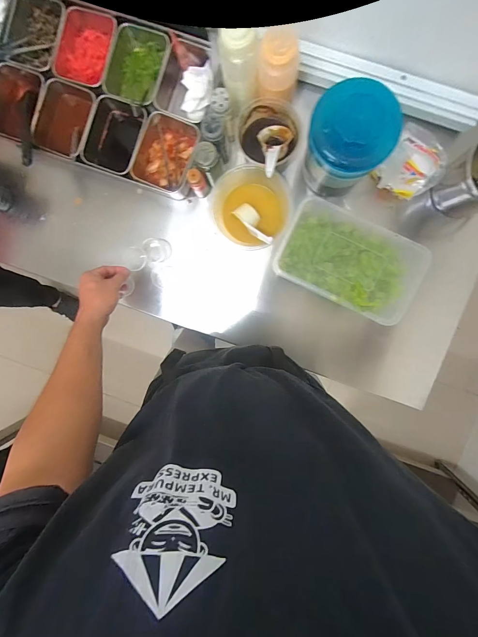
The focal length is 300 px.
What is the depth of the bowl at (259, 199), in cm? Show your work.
Opposite edges: (250, 165), (250, 250)
Physical size ≈ 16.3 cm
Apparent size = 250 - 165 = 85 px
Distance from the camera = focal length · physical size / apparent size = 300 · 16.3 / 85 = 57.5 cm
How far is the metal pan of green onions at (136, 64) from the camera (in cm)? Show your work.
Opposite edges: (147, 27), (125, 101)
Physical size ≈ 14.7 cm
Apparent size = √((147 - 125)² + (101 - 27)²) = 77 px
Distance from the camera = focal length · physical size / apparent size = 300 · 14.7 / 77 = 57.3 cm
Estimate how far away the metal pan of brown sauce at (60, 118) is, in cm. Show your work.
Opposite edges: (74, 84), (51, 153)
Physical size ≈ 14.8 cm
Apparent size = √((74 - 51)² + (153 - 84)²) = 73 px
Distance from the camera = focal length · physical size / apparent size = 300 · 14.8 / 73 = 60.8 cm
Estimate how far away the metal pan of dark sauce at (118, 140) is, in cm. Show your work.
Opposite edges: (124, 102), (103, 170)
Physical size ≈ 14.3 cm
Apparent size = √((124 - 103)² + (170 - 102)²) = 71 px
Distance from the camera = focal length · physical size / apparent size = 300 · 14.3 / 71 = 60.4 cm
